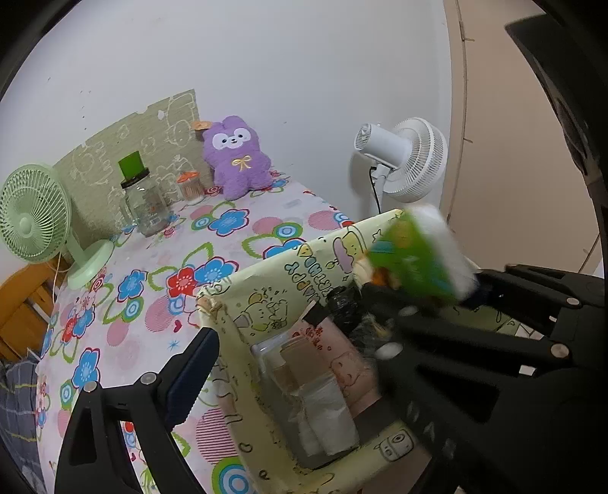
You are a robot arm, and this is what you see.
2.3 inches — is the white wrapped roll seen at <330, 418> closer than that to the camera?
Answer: no
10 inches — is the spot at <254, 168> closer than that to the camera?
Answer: no
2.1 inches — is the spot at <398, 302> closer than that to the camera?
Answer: no
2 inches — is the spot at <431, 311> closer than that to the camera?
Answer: no
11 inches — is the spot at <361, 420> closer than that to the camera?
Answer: yes
